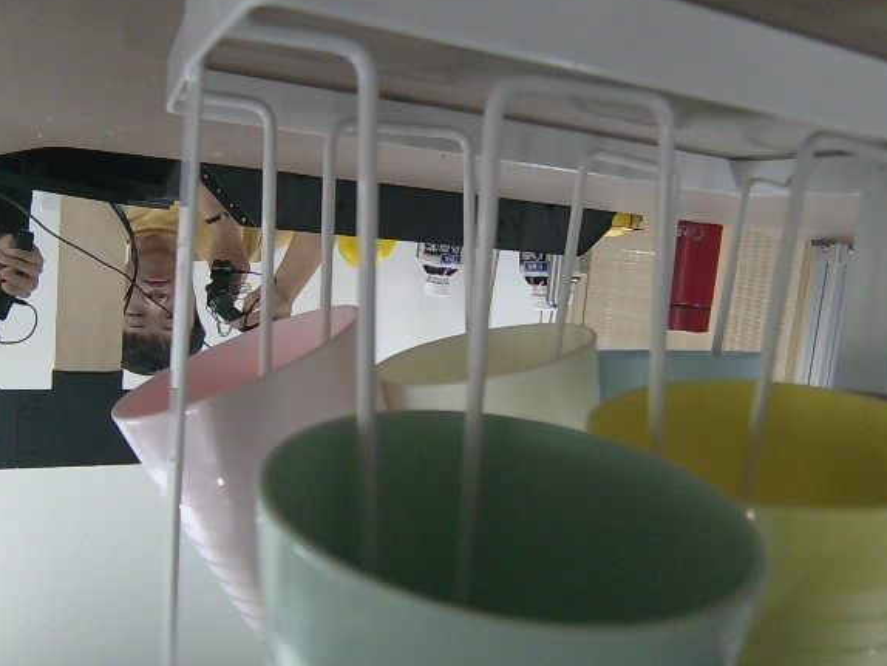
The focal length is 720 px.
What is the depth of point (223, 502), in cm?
18.3
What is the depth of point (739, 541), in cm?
10.2
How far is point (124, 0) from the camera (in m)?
0.15
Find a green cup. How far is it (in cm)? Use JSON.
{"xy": [507, 560], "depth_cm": 14.5}
